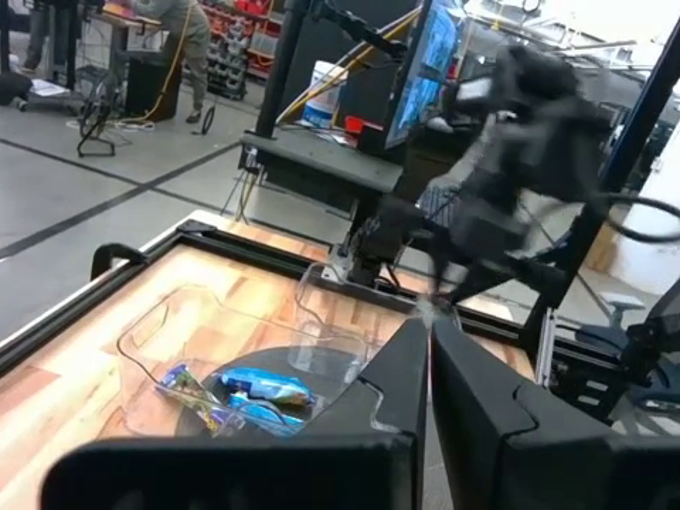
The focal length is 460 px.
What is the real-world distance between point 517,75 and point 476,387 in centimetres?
40.1

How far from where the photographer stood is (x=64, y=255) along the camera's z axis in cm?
232.3

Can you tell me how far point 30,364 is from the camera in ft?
1.80

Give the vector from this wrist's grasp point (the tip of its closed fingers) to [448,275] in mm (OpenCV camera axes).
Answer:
(83, -1, 323)

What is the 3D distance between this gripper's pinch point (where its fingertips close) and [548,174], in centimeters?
30.1

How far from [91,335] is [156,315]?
3.58 inches

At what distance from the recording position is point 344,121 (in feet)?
5.22

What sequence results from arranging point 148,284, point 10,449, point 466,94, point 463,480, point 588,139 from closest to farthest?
point 463,480 < point 588,139 < point 10,449 < point 466,94 < point 148,284

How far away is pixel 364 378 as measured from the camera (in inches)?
2.94

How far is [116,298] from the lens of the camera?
27.63 inches

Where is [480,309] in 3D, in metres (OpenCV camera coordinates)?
(0.318, 0.123, 1.003)

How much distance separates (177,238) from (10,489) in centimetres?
53.1

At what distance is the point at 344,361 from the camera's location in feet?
2.34

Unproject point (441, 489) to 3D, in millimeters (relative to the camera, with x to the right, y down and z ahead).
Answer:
(122, 281, 533)

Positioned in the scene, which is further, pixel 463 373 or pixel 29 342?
pixel 29 342

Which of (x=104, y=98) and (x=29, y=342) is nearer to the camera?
(x=29, y=342)

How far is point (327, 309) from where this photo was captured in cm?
84.4

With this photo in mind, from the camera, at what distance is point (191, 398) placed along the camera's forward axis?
1.756 ft

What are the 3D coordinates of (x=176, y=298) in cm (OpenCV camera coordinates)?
(-25.2, 6.8, 74.1)

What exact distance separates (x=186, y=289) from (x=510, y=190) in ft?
1.85

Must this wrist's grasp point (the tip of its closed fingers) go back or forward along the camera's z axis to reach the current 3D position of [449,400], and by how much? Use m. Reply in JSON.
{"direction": "back", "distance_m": 0.026}

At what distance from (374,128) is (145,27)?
3291 millimetres

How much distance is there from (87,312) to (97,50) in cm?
415.8

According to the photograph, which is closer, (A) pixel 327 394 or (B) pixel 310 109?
(A) pixel 327 394

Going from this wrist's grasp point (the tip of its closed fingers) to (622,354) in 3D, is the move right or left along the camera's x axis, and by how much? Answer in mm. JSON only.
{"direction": "right", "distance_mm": 571}

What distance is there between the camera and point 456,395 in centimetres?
7.7

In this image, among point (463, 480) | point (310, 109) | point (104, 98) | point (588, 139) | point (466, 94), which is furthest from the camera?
point (104, 98)
